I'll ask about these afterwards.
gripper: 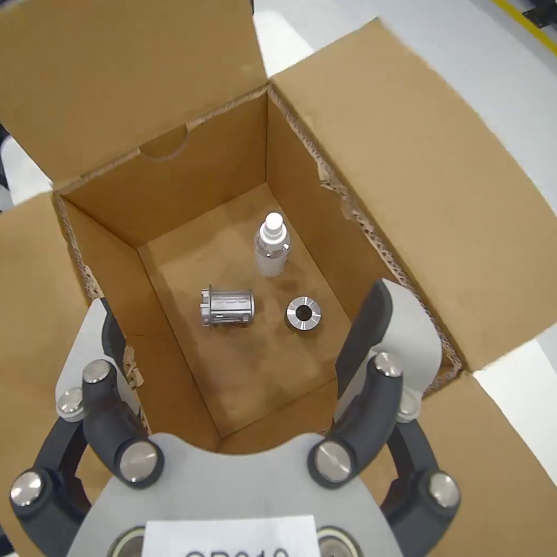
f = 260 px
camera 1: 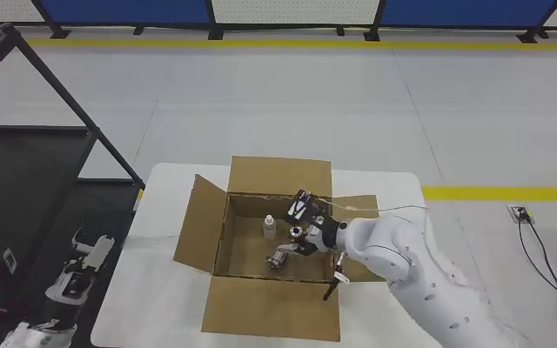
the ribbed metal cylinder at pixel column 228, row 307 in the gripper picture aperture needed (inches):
1.5
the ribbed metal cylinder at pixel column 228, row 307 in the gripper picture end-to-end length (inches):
2.5
